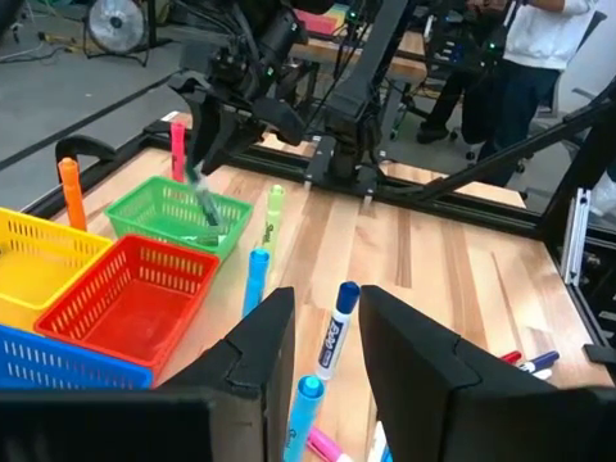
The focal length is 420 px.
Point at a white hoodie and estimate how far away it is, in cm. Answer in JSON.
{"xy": [544, 36], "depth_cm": 178.7}
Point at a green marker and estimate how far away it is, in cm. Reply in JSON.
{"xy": [277, 191], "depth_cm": 46.9}
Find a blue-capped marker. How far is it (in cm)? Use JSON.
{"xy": [259, 257], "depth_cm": 37.0}
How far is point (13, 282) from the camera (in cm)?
44.7
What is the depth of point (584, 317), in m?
0.557
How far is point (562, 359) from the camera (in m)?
0.485
